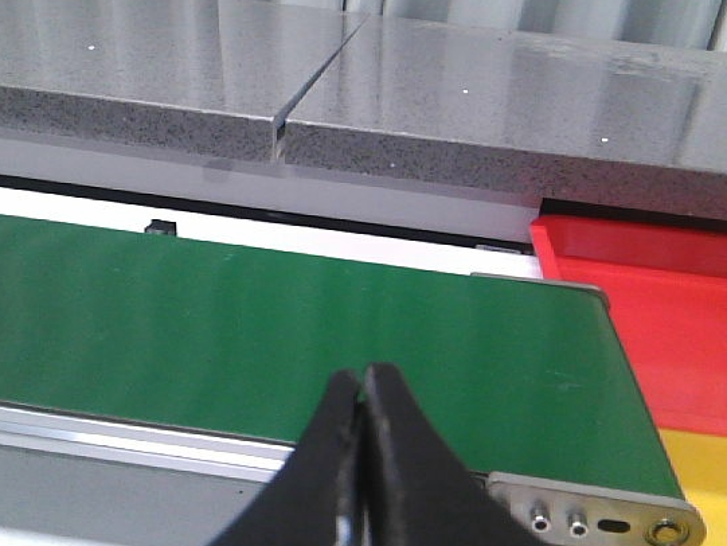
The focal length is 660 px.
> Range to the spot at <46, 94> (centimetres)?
53.5
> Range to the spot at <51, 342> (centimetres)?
29.9
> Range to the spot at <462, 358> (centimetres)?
31.6
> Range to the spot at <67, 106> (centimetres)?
53.7
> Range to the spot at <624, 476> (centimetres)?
26.0
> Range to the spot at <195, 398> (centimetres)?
27.6
